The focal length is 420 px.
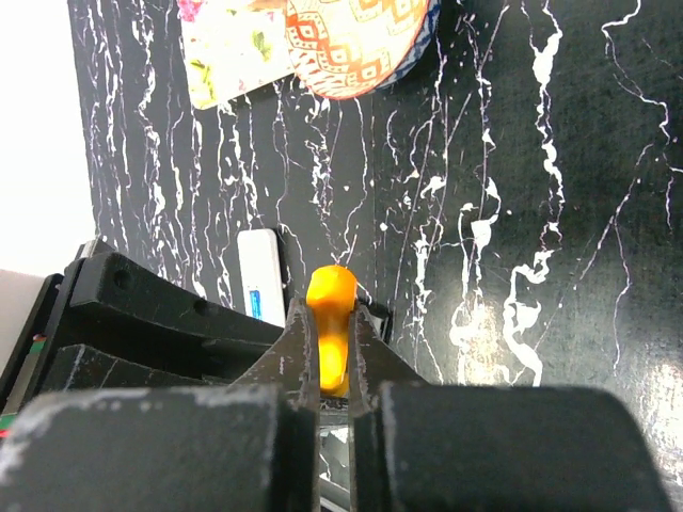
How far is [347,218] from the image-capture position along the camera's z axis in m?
0.356

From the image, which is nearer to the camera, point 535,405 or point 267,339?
point 535,405

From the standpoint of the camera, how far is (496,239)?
0.911 feet

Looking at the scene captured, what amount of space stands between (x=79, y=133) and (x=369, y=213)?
2.022ft

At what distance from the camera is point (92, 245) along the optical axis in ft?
0.527

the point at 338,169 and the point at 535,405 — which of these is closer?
the point at 535,405

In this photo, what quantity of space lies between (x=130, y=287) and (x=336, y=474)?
0.330 metres

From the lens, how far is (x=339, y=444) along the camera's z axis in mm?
396

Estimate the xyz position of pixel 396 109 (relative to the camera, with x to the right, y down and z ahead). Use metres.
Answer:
(0.038, -0.113, 0.312)

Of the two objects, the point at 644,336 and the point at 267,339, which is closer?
the point at 267,339

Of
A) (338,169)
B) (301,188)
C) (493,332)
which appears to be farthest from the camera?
(301,188)

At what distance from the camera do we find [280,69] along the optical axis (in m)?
0.377

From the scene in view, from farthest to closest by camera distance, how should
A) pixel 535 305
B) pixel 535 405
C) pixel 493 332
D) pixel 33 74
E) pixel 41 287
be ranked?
pixel 33 74 > pixel 493 332 > pixel 535 305 > pixel 41 287 > pixel 535 405

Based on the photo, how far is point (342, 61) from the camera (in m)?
0.312

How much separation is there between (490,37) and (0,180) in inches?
28.80

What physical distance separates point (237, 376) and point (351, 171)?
0.206 metres

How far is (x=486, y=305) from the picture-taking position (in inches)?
11.37

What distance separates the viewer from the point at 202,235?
502 mm

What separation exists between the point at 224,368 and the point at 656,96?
0.838 feet

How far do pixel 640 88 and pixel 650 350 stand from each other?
14.3cm

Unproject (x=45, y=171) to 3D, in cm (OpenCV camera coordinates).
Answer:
(-49.5, -14.7, 68.1)

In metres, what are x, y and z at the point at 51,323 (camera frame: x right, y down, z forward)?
(-0.095, 0.021, 0.134)

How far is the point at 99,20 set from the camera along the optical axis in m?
0.599
